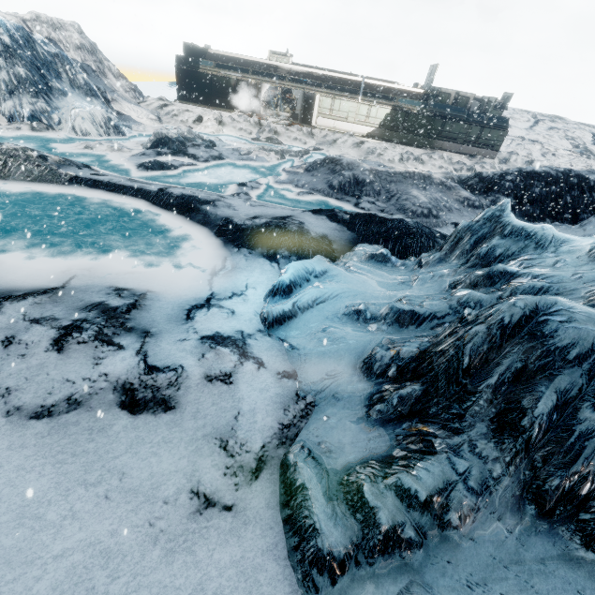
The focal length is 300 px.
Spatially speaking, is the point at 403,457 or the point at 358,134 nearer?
the point at 403,457

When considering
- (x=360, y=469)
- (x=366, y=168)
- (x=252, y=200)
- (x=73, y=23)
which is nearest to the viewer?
(x=360, y=469)

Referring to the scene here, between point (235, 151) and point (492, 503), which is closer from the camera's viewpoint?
point (492, 503)

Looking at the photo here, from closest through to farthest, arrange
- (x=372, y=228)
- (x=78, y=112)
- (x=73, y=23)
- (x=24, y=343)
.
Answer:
(x=24, y=343), (x=372, y=228), (x=78, y=112), (x=73, y=23)

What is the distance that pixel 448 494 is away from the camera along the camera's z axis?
3.32m

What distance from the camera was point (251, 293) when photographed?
8.27 m

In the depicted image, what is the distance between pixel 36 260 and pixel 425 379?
10337 millimetres

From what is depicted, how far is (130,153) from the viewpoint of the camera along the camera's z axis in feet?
56.2

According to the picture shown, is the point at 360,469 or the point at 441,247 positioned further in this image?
the point at 441,247

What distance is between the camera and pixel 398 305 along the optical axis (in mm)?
6252

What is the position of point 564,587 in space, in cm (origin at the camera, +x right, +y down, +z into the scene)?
(244, 264, 274)

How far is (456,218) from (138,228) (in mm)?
15506

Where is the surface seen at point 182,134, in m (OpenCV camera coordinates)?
(-7.37, -10.43, 19.14)

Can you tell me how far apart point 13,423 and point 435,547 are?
6.05 m

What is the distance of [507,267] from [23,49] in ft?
98.3

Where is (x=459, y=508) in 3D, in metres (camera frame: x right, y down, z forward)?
(1.75, 2.27, 3.24)

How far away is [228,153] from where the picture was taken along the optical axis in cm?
2038

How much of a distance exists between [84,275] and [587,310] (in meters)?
10.1

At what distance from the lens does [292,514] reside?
403 centimetres

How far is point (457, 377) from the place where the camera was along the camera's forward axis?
394 cm

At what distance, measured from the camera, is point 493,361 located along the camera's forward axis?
3.79m

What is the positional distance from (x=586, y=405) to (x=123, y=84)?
117ft

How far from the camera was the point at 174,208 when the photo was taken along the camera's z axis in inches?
470
